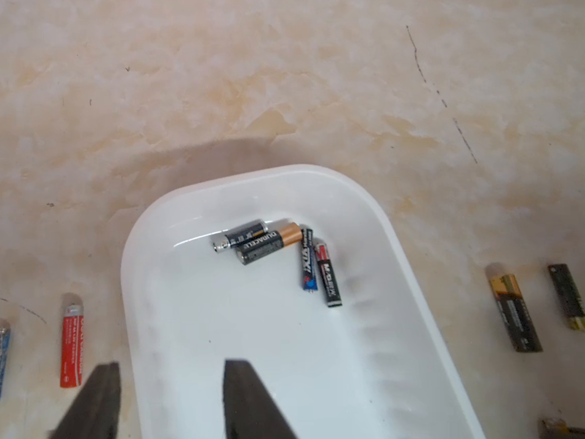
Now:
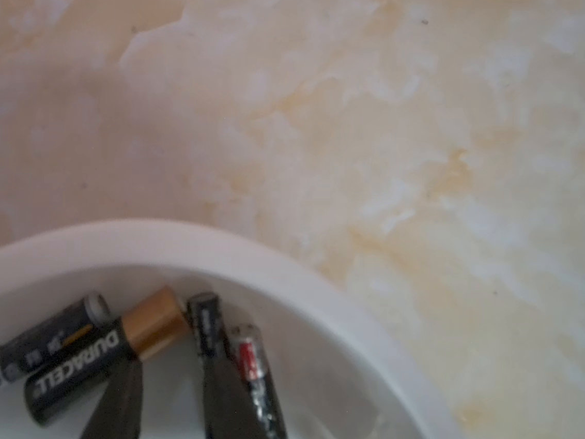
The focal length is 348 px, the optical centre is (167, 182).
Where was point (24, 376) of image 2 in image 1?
[235, 246]
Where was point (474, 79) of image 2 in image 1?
[413, 171]
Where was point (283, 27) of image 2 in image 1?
[335, 141]
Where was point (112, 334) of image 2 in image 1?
[273, 233]
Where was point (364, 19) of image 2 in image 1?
[367, 143]
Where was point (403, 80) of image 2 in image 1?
[384, 167]
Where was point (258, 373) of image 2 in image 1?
[327, 257]
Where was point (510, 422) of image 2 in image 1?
[435, 308]
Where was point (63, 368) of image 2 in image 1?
[255, 241]
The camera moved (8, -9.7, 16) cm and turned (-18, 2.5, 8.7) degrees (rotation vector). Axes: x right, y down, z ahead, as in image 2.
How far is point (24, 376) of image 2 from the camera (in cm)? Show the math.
Match in image 1: (235, 246)
Lens distortion: small, but non-square pixels can throw off triangulation
Estimated depth ≈ 9.9 cm
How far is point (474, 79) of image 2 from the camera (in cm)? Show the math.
Match in image 1: (413, 171)
Lens distortion: small, but non-square pixels can throw off triangulation
Estimated depth ≈ 11.6 cm
